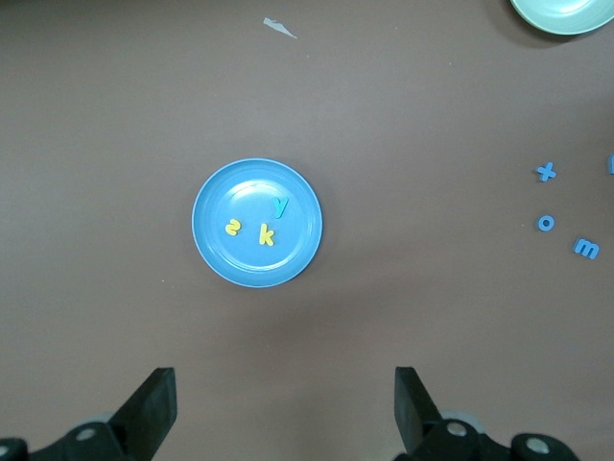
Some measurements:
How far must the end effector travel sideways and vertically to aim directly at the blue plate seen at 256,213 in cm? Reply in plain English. Approximately 7.3 cm left and 5.8 cm up.
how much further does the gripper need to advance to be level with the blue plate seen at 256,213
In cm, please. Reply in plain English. The blue plate seen at 256,213: 42.1 cm.
